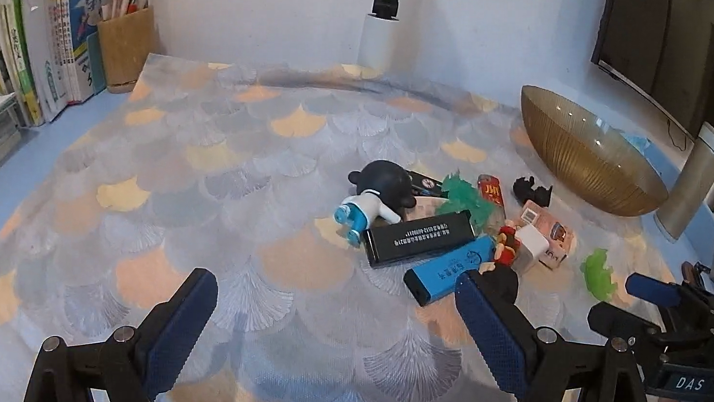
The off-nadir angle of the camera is 49 deg.
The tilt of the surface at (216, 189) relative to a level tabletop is 0 deg.
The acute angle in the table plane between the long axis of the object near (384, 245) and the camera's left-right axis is 17 deg.
